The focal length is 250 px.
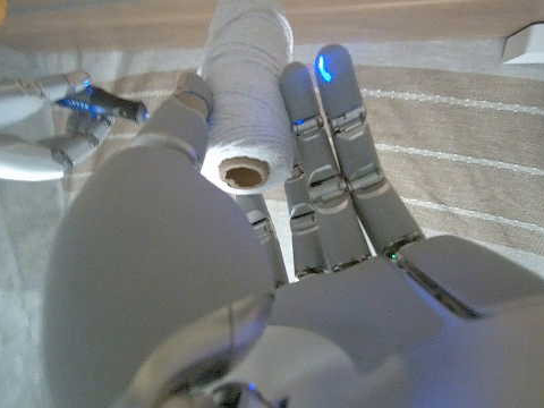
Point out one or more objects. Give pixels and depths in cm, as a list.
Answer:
- spool (243, 92): 11.3 cm

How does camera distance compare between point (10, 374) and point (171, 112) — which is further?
point (10, 374)

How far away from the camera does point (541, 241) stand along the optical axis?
0.570 metres

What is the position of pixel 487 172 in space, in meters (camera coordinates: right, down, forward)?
(0.469, -0.061, 0.572)

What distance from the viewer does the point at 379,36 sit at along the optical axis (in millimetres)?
549

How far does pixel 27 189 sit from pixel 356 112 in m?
1.164

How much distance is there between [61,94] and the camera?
12.12 inches

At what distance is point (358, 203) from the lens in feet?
0.352

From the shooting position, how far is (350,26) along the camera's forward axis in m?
0.512

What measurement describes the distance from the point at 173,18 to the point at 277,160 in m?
0.550

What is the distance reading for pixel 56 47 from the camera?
0.721 m

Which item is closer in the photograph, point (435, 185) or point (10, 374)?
point (435, 185)

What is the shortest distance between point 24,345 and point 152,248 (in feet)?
4.296

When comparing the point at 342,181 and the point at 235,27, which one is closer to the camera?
the point at 342,181

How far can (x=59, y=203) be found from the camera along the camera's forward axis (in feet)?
3.148

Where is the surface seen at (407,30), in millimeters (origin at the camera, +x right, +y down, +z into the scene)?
(265, -314, 517)

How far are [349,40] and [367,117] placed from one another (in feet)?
0.522

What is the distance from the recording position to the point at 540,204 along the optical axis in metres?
0.559
